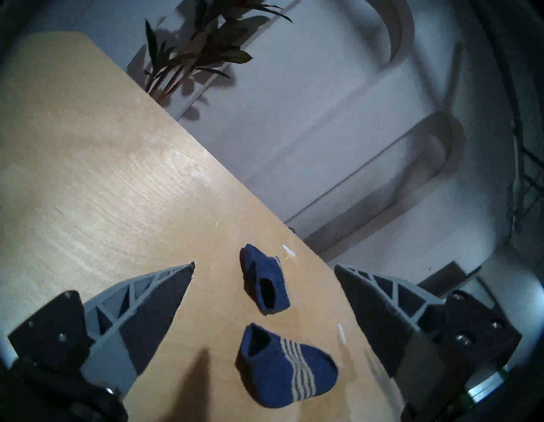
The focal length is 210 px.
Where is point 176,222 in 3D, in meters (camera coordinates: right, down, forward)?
(-0.114, 0.016, 0.252)

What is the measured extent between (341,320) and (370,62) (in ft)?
6.12

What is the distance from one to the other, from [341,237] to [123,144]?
2.44 m

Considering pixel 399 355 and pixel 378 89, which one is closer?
pixel 399 355

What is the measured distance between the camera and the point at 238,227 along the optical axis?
0.36 m

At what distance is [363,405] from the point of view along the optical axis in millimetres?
311

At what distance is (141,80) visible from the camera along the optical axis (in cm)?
129.5

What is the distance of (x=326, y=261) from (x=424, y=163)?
150.5cm

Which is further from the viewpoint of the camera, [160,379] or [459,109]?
[459,109]

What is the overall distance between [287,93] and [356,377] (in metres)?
1.76

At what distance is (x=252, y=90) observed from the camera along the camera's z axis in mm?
1561

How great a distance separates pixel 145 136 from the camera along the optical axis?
0.30 m

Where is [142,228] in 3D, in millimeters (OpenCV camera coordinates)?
(-131, 20, 207)

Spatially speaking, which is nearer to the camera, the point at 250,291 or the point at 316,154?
the point at 250,291

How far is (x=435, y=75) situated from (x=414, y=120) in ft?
1.34

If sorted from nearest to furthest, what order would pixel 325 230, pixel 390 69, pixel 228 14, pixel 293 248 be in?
pixel 293 248 → pixel 228 14 → pixel 390 69 → pixel 325 230

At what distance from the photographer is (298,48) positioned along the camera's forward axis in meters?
1.41

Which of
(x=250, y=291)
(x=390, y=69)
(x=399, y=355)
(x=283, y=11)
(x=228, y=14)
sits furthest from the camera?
(x=390, y=69)

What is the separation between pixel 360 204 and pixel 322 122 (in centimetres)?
102.2

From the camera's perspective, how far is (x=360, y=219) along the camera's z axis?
2.28 m

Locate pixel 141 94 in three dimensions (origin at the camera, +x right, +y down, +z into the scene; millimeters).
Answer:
(-245, -223, 360)

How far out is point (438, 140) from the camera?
1831 mm

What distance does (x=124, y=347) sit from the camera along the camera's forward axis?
0.06 m
